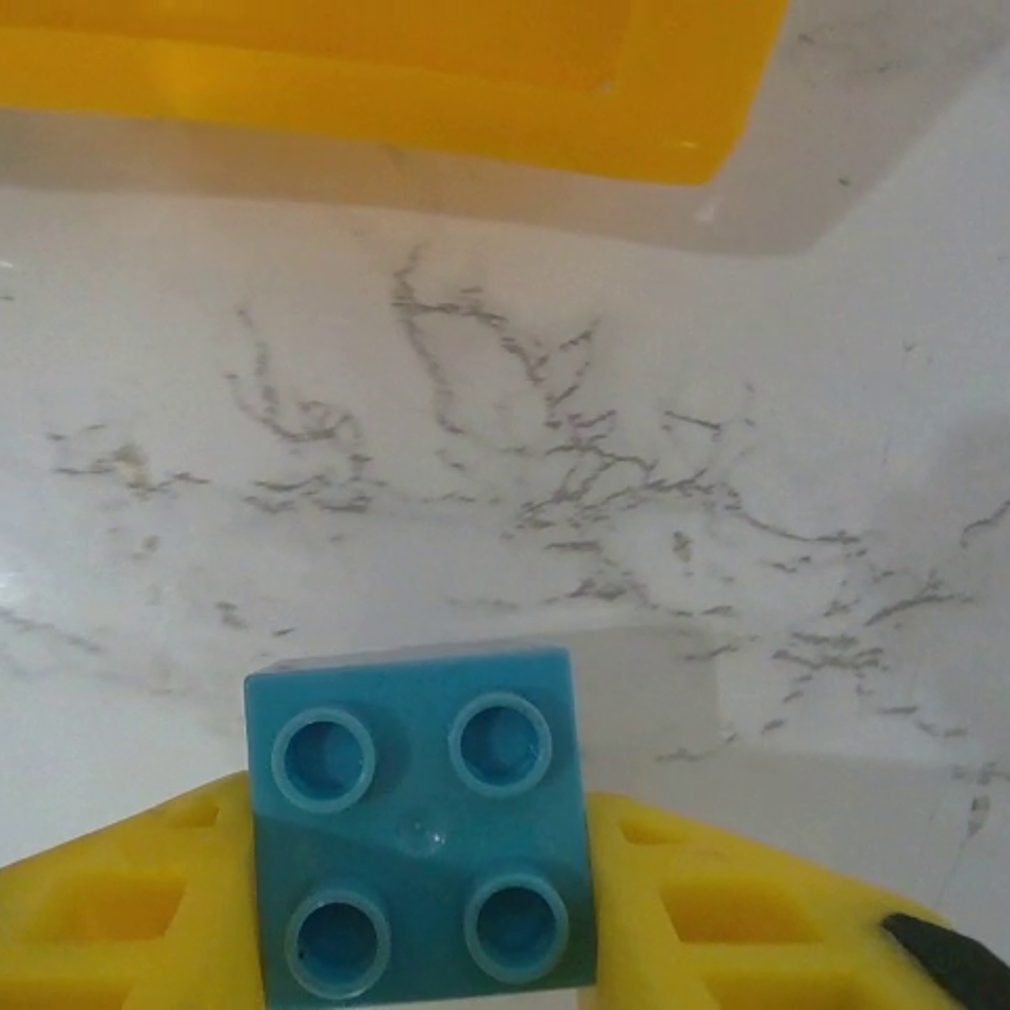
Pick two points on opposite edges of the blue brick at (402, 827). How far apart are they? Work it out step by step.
Physical size ~ 3.1 cm
Endpoints: (256, 838), (583, 815)
Size in pixels = sqrt((583 - 256)**2 + (838 - 815)**2) = 328 px
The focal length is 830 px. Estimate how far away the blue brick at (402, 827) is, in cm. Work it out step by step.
Distance from the camera = focal length * physical size / size in pixels = 830 * 3.1 / 328 = 7.8 cm
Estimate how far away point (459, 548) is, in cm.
11.8
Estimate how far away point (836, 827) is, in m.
0.11
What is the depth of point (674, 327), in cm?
11.9
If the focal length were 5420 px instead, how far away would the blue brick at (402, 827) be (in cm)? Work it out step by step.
Distance from the camera = focal length * physical size / size in pixels = 5420 * 3.1 / 328 = 51.2 cm
